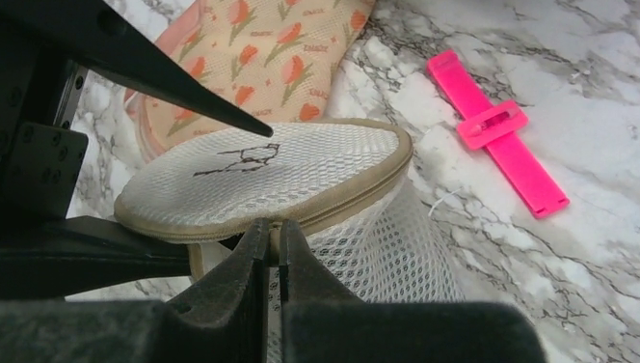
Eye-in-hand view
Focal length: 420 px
### Which one is less deep in the scene, pixel 8,157 or pixel 409,124?
pixel 8,157

### Which one is closer up, pixel 217,177 or pixel 426,189?
pixel 217,177

### What depth does the camera see pixel 292,355 at (millimetres)? Just the number.
32

